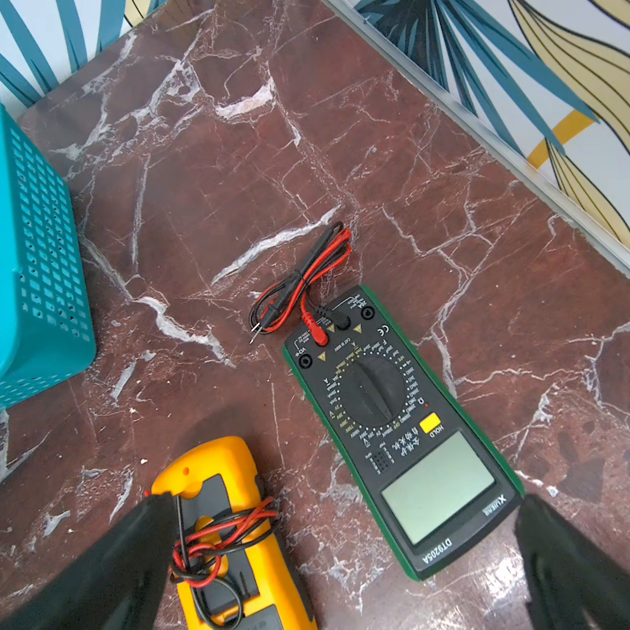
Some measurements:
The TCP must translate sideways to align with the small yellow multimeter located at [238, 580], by 63mm left.
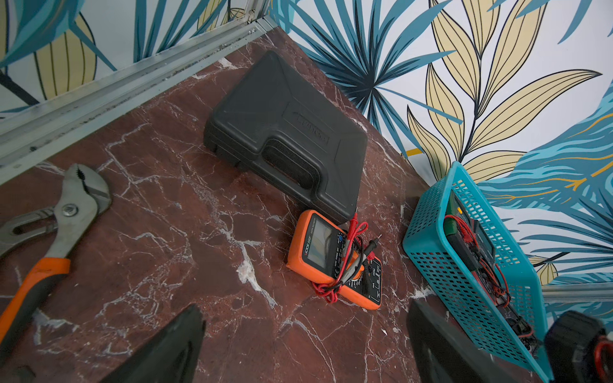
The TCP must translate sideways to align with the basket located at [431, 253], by 229mm right.
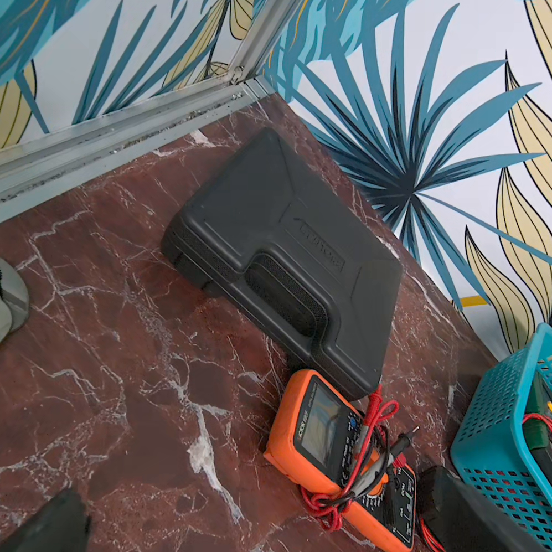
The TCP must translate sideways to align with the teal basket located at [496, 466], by 248mm right.
